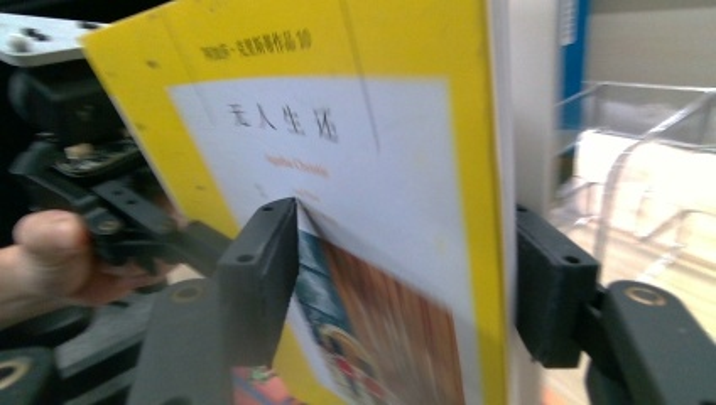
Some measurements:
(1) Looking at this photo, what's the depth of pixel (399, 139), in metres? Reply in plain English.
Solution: 0.087 meters.
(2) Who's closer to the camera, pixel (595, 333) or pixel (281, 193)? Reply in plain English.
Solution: Pretty sure it's pixel (595, 333).
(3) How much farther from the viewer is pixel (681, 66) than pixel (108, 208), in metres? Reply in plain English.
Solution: Pixel (681, 66) is 1.016 meters farther back.
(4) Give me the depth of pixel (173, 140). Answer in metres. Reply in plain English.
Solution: It's roughly 0.161 meters from the lens.
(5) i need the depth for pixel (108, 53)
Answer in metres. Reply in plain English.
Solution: Approximately 0.153 meters.
